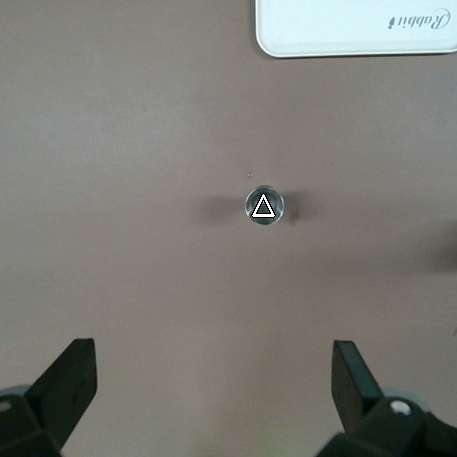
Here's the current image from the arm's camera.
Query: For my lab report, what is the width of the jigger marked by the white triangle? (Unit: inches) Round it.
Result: 2
